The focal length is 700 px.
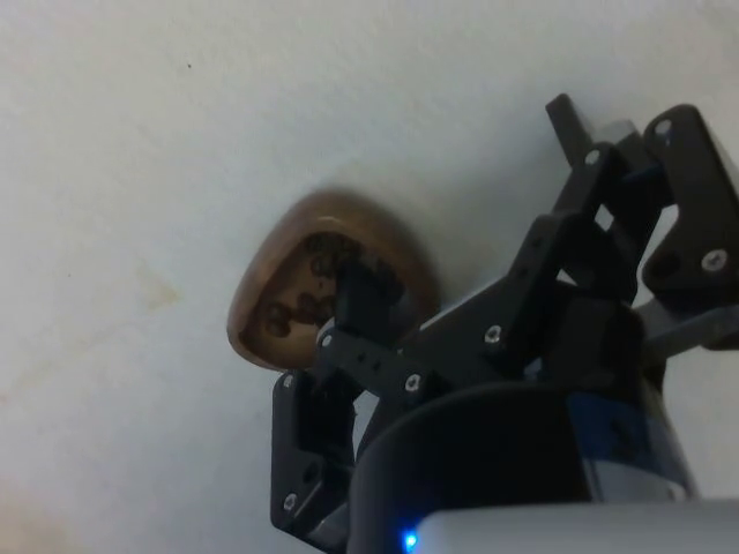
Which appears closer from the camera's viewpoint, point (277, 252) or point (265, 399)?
point (277, 252)

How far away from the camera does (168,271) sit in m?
0.307

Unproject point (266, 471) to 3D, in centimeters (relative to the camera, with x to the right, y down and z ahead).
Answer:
(-5.5, 9.5, 36.8)

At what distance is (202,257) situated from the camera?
0.302 metres

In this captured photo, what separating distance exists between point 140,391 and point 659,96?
26.4 cm

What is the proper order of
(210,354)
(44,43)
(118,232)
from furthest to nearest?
(210,354) > (118,232) > (44,43)

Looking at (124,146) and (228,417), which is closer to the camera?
(124,146)

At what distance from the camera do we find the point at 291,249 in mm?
266

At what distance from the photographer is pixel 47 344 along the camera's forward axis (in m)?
0.336

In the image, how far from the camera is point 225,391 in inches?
13.44

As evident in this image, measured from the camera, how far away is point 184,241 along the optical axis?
0.978 ft

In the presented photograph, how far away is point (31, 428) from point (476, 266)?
24.7 centimetres

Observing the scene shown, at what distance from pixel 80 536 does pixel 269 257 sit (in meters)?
0.248

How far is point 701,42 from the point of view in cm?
23.7

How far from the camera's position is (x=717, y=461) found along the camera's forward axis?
1.093 ft

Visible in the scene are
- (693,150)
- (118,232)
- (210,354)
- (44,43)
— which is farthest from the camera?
(210,354)

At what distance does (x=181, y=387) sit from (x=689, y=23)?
0.862ft

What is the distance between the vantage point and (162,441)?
0.363m

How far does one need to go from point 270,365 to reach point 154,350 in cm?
6.2

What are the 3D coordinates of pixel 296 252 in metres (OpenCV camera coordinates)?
(-0.031, -0.015, 0.288)

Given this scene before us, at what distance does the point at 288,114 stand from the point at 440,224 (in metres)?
0.073

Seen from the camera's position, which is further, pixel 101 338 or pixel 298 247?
pixel 101 338

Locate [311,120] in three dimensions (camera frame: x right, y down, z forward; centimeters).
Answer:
(-2.3, -6.3, 26.4)
